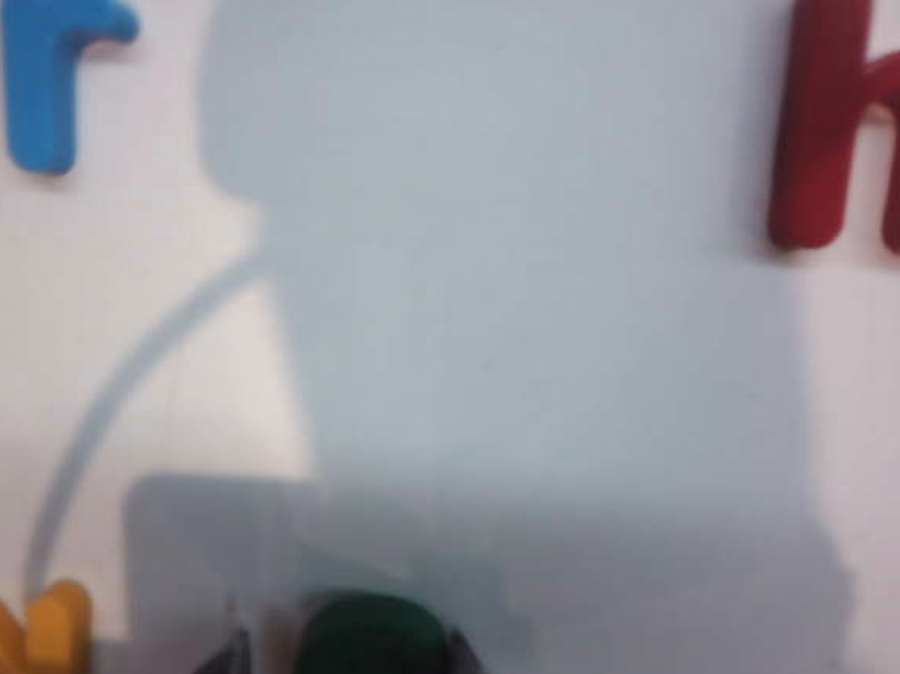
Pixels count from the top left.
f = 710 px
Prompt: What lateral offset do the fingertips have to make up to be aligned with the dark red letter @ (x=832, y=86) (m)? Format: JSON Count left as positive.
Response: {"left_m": -0.058}

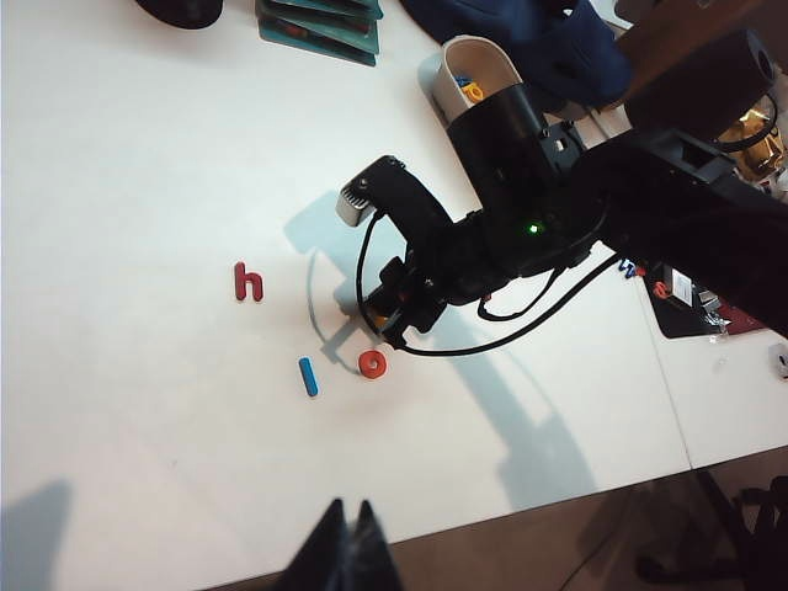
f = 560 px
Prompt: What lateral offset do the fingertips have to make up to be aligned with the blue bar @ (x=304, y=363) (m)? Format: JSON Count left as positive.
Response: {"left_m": 0.075}

